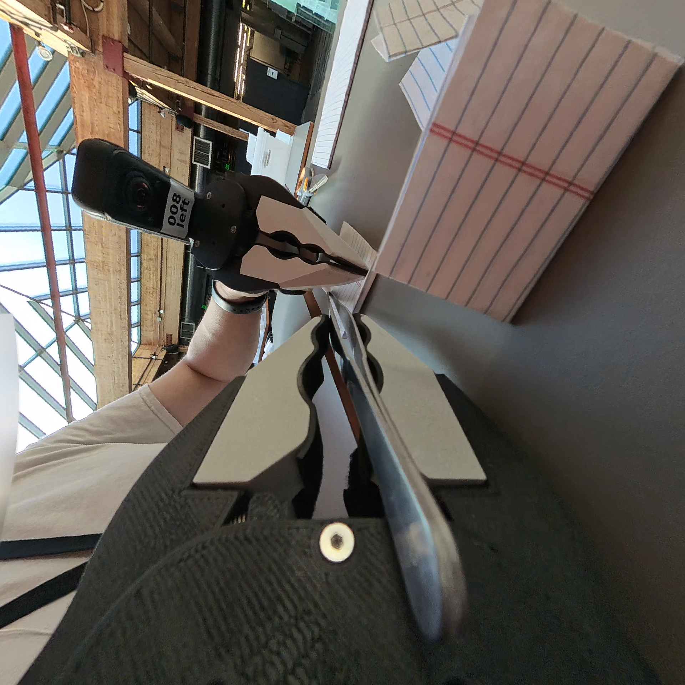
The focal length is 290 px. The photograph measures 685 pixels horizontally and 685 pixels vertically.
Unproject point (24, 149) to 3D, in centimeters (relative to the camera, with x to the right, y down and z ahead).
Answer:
(-541.7, -329.4, 490.0)

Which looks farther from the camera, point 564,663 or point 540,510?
point 540,510

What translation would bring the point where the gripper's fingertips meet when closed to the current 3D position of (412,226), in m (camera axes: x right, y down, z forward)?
(0.022, -0.020, -0.070)

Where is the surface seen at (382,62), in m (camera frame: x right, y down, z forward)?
(0.032, -0.221, 0.228)

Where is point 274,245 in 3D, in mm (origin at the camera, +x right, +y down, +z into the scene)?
(-58, -83, 245)

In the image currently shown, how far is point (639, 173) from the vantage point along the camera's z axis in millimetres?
66

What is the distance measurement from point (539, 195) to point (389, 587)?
0.305ft

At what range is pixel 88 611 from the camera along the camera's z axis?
0.150 feet

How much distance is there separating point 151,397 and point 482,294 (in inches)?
18.04

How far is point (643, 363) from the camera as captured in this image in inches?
2.41

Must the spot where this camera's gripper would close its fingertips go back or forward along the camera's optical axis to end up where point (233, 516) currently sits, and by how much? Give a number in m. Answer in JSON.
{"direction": "back", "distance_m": 0.094}

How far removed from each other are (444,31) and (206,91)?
5.37 m

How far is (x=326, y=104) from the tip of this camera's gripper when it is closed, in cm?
39.5

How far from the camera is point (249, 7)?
16.133ft

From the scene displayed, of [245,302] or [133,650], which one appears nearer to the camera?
[133,650]

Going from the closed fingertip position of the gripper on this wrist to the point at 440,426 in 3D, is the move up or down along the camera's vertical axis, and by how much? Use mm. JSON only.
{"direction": "down", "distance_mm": 35}

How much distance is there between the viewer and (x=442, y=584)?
0.04 meters

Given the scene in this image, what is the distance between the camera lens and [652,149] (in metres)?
0.07

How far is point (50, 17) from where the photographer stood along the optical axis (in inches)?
110.25

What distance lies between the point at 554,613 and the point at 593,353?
55 millimetres

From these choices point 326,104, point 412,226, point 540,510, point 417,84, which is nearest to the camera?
point 540,510

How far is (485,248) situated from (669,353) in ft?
0.15

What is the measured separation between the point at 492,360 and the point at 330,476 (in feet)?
0.50

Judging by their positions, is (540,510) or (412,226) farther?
(412,226)

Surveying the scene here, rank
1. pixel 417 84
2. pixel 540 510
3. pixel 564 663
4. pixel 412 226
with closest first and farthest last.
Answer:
pixel 564 663 → pixel 540 510 → pixel 412 226 → pixel 417 84

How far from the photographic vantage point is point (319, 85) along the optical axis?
4832 millimetres

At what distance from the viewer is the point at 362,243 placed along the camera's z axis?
0.21m
